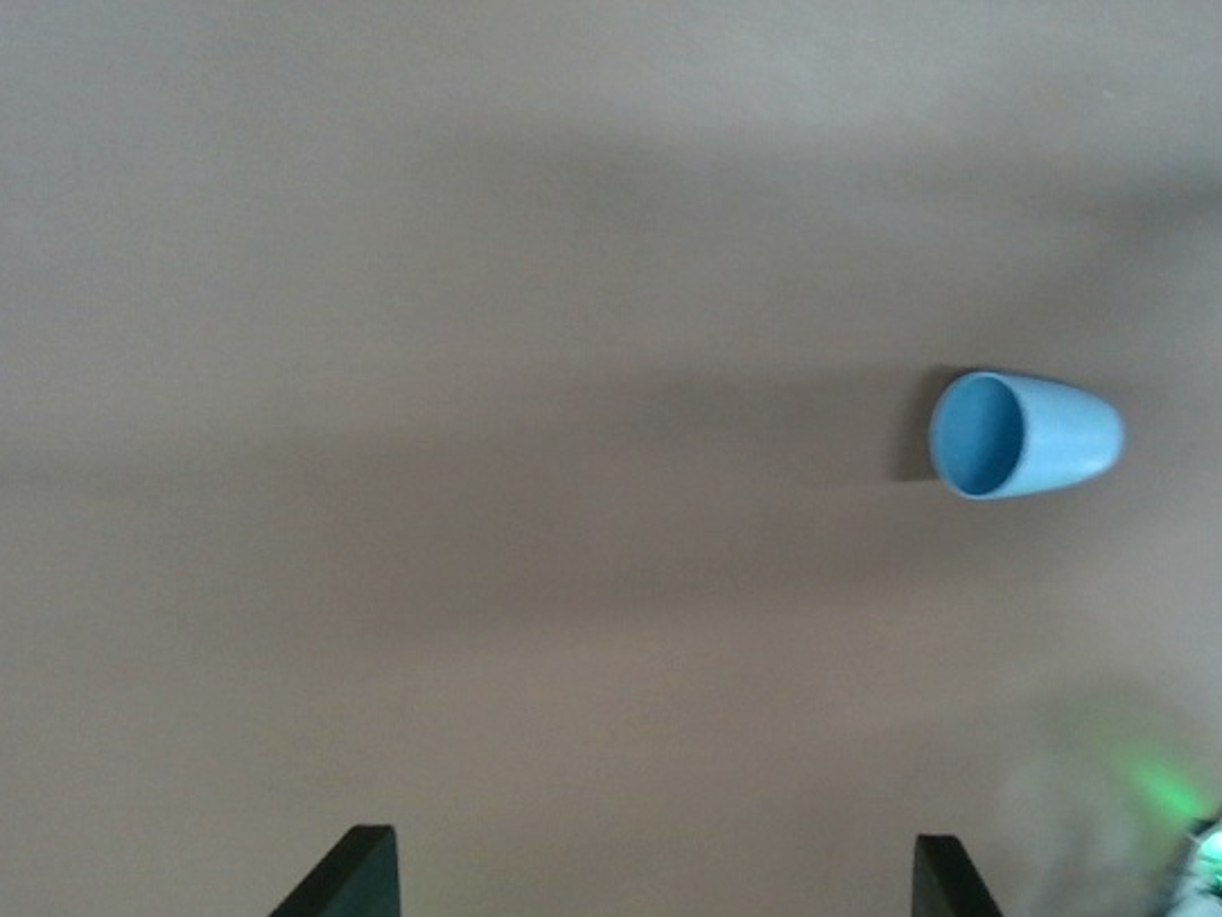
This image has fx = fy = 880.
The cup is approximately 2.7 inches in width.
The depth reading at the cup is 22.3 inches.
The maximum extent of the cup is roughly 5.1 inches.
